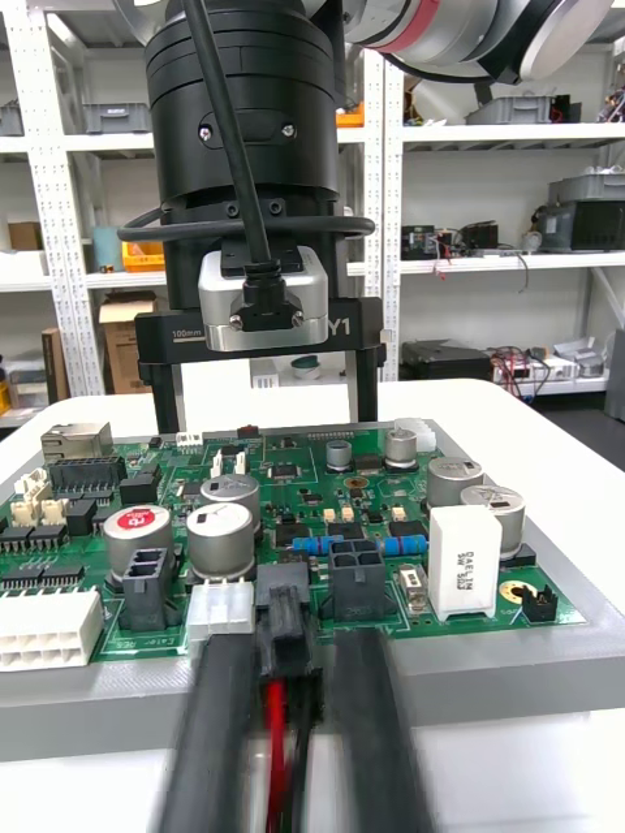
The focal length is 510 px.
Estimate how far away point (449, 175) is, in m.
2.74
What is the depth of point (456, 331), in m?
2.89
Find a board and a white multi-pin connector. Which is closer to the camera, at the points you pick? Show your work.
Board: at (309, 456), depth ≈ 22.5 cm
White multi-pin connector: at (59, 629), depth ≈ 11.8 cm
Depths: 11.8 < 22.5
Closer: white multi-pin connector
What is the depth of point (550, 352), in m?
2.82
